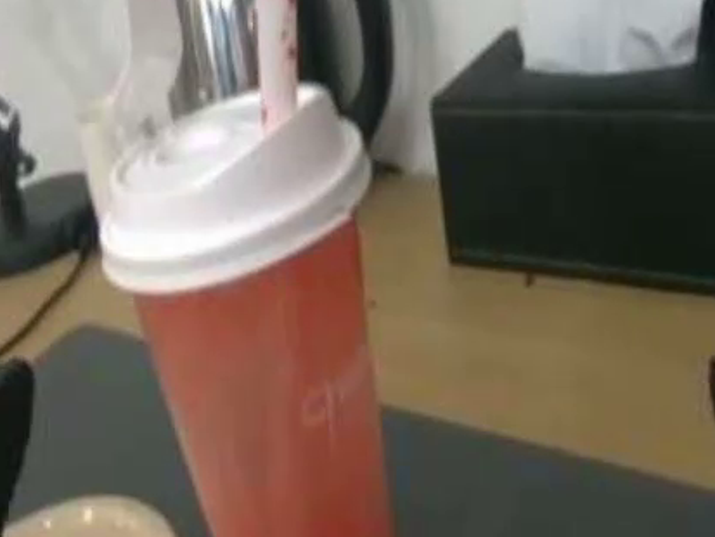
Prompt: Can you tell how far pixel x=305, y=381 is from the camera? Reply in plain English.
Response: Close to 26.0 cm.

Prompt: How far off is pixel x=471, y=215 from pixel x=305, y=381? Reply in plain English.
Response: It comes to 35.4 cm.

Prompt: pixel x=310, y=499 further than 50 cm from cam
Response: No.

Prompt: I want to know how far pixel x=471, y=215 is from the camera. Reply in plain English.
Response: Somewhere near 59.6 cm.

